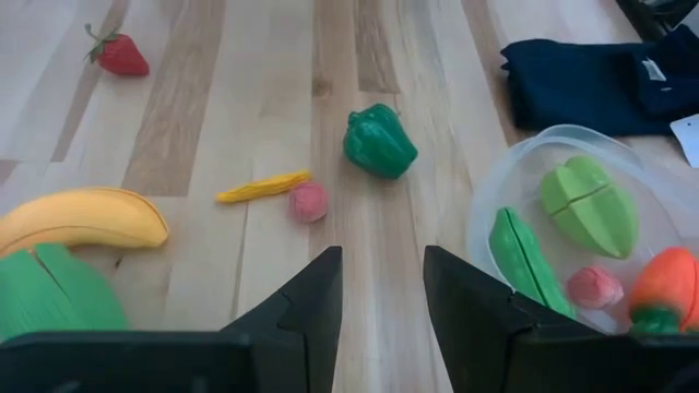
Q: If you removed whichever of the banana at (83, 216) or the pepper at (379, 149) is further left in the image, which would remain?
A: The pepper.
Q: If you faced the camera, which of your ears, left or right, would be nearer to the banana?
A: Right.
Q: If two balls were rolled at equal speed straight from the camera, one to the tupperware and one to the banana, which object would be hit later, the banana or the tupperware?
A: The tupperware.
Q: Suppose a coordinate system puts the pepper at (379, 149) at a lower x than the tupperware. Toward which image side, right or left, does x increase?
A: Right.
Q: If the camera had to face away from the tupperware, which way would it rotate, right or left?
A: Left.
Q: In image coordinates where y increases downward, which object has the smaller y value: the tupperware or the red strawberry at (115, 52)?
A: The red strawberry.
